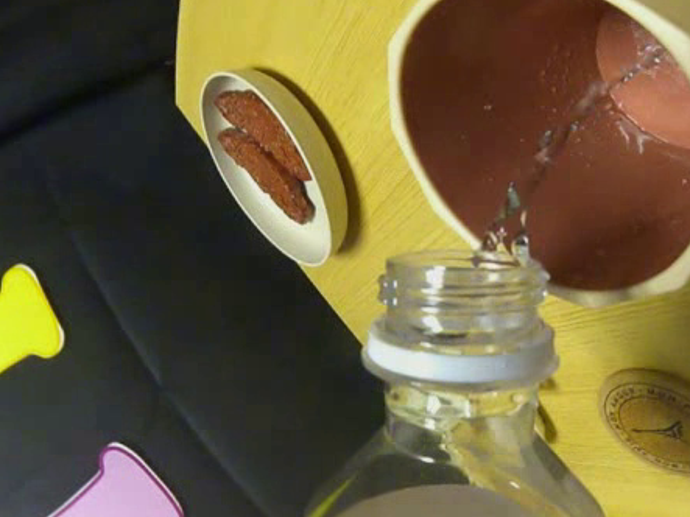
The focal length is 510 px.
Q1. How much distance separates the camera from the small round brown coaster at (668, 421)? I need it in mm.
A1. Approx. 250 mm

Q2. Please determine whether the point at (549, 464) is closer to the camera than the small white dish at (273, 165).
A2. Yep

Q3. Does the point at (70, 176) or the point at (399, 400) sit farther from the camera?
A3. The point at (70, 176)

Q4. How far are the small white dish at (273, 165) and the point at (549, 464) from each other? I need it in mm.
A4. Approx. 430 mm

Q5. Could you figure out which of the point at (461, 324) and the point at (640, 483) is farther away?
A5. The point at (640, 483)

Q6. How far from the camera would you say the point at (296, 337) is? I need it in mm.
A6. Approx. 703 mm

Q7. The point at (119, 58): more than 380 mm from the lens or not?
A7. Yep

